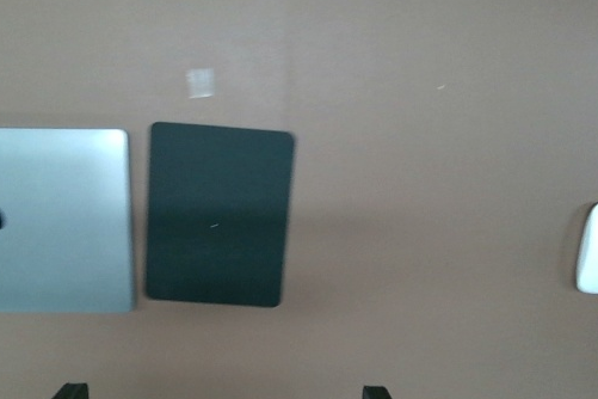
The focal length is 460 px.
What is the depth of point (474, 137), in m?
0.520
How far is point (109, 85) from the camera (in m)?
0.497
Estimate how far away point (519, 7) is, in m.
0.493
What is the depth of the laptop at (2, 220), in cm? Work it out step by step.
Actual size: about 21.0 cm
Opposite edges: (2, 128), (2, 311)
Apparent size = 311 - 128 = 183 px
Depth = focal length * actual size / apparent size = 460 * 21.0 / 183 = 52.8 cm
